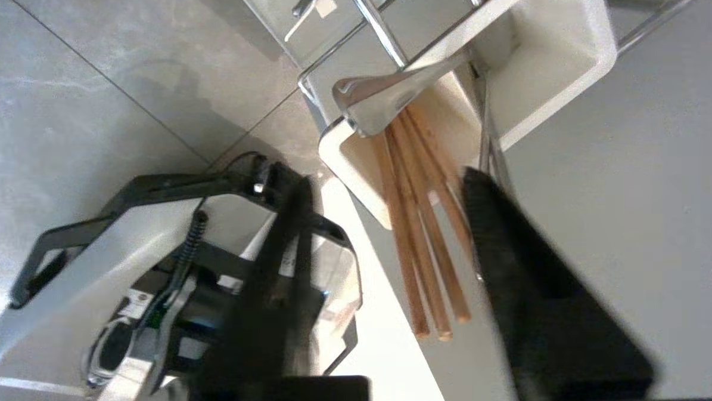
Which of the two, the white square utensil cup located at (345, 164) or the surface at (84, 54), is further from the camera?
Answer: The surface at (84, 54).
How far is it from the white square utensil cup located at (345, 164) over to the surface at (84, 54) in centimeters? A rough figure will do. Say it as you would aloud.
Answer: Sixty-nine centimetres.
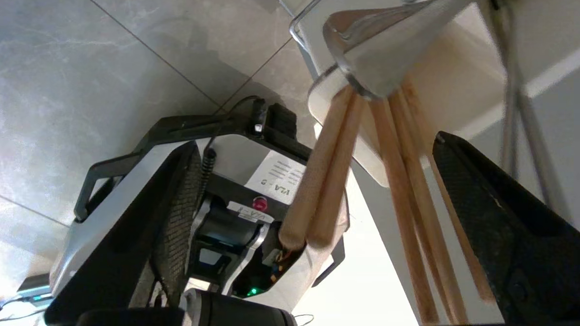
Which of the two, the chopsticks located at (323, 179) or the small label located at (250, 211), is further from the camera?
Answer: The small label.
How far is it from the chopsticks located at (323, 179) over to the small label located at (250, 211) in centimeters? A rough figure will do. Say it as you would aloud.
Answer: Fifty-five centimetres.
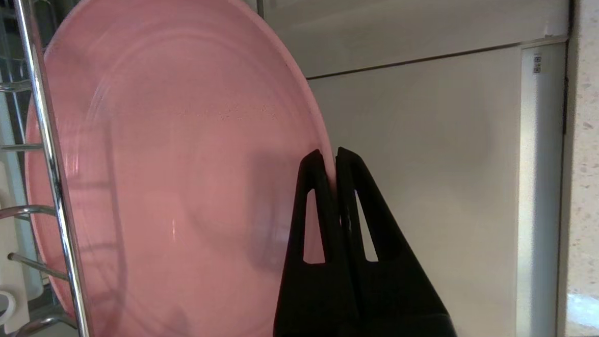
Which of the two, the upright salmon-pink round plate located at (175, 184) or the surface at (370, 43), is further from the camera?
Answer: The surface at (370, 43).
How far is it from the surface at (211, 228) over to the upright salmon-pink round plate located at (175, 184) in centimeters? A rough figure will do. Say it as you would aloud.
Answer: Four centimetres.
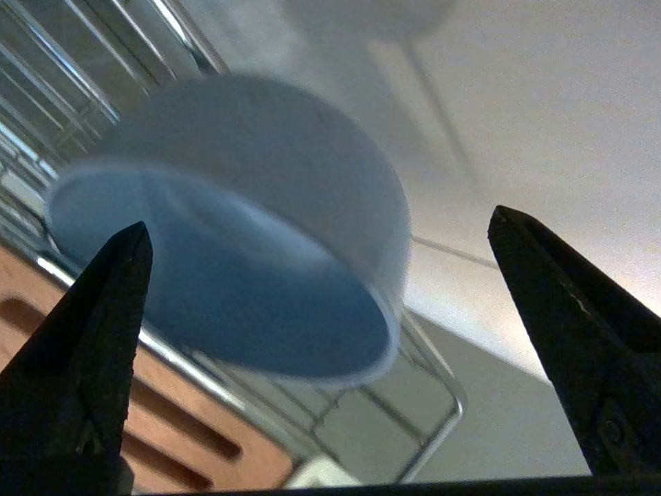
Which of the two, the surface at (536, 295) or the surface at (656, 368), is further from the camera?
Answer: The surface at (536, 295).
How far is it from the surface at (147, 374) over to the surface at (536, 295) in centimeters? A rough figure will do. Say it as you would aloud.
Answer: Thirteen centimetres.
